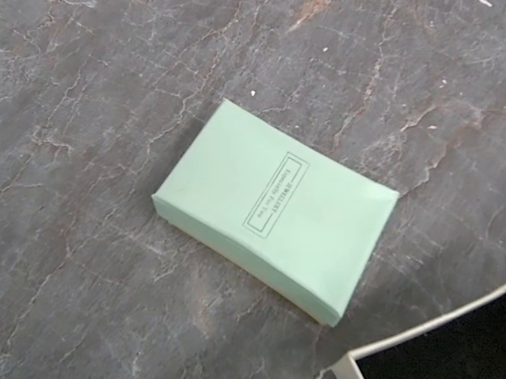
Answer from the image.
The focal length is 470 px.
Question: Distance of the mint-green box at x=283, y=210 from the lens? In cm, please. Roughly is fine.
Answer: ~18 cm

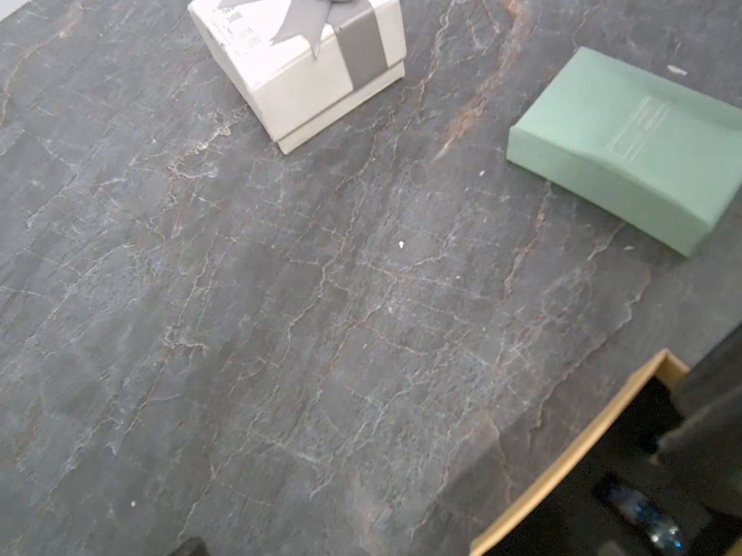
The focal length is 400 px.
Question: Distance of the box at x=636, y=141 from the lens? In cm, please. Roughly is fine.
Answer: ~15 cm

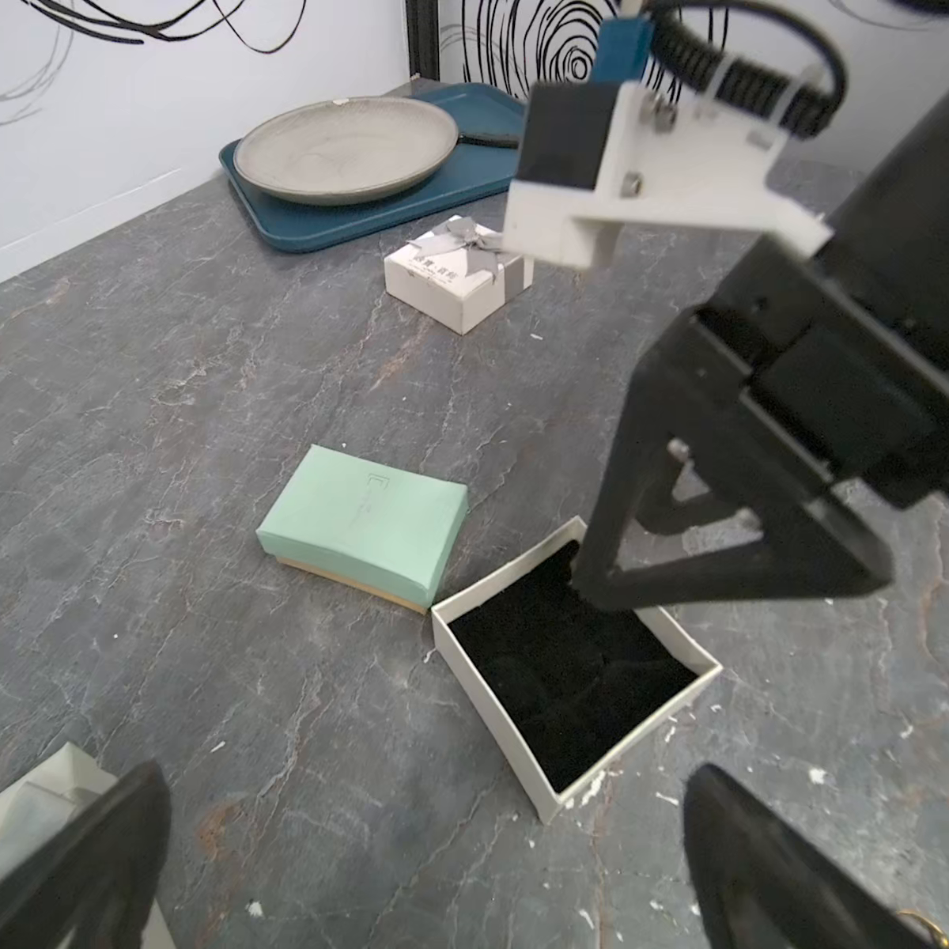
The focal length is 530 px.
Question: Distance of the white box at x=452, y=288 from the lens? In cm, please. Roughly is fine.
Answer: ~34 cm

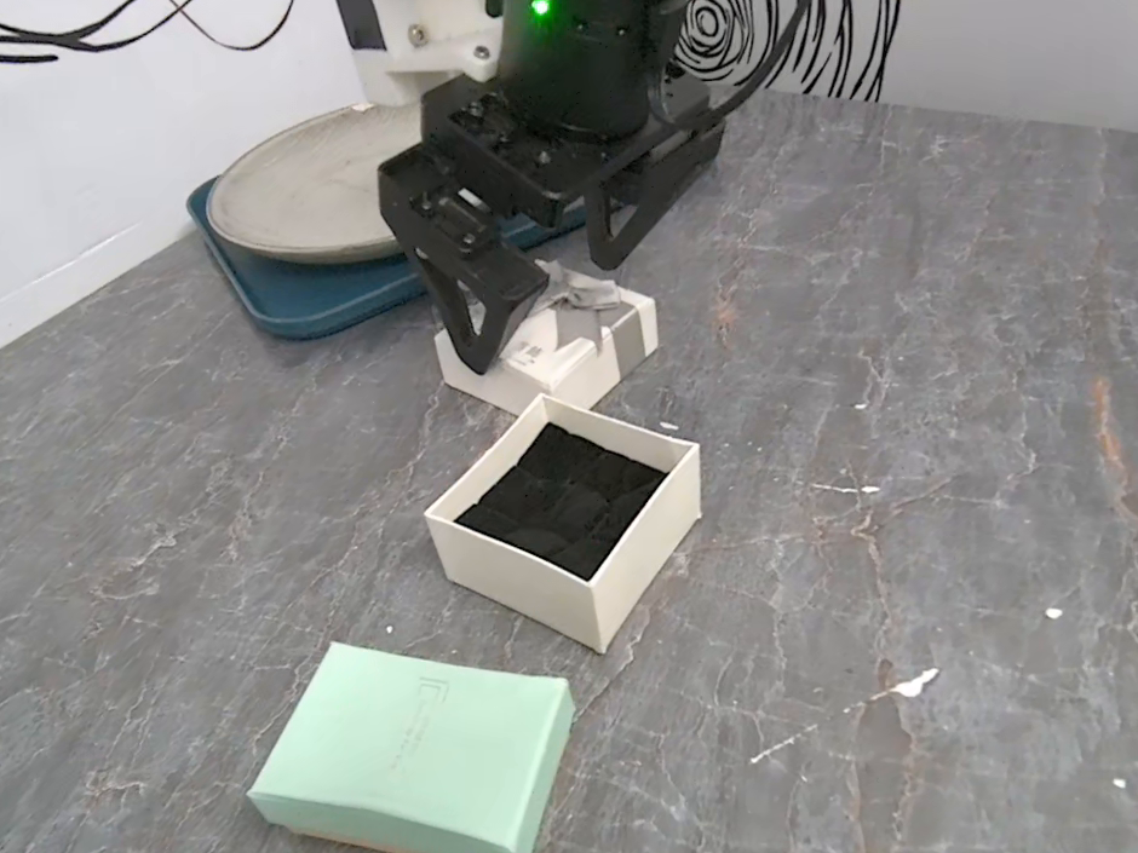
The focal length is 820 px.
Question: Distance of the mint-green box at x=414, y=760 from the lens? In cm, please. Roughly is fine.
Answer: ~23 cm

